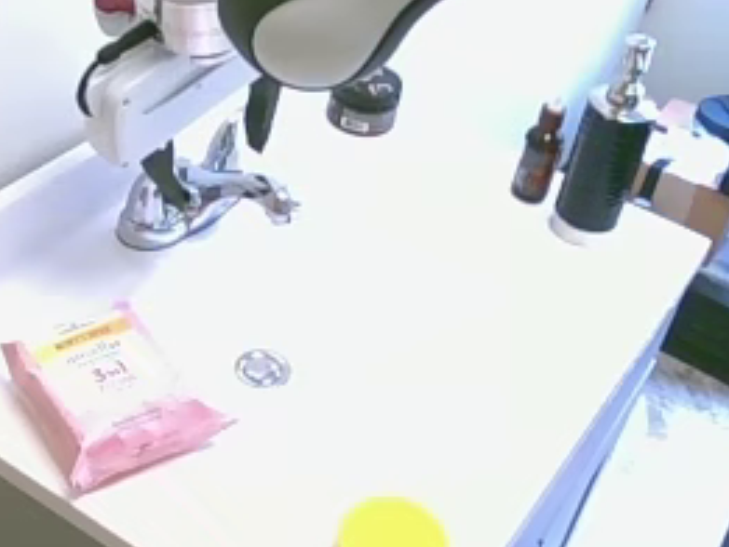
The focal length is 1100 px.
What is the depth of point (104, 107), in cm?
72.9
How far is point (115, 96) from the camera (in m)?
0.722
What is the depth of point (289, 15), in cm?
58.3
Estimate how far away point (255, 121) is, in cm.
88.3
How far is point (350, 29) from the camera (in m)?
0.588
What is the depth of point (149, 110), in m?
0.756
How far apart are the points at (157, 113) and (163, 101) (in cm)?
0.9
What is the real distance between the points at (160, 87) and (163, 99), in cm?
1.0
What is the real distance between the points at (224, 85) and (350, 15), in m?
0.236
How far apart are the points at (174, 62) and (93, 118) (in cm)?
6.7
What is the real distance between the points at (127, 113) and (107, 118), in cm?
1.4
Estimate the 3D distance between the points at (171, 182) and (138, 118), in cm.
10.0
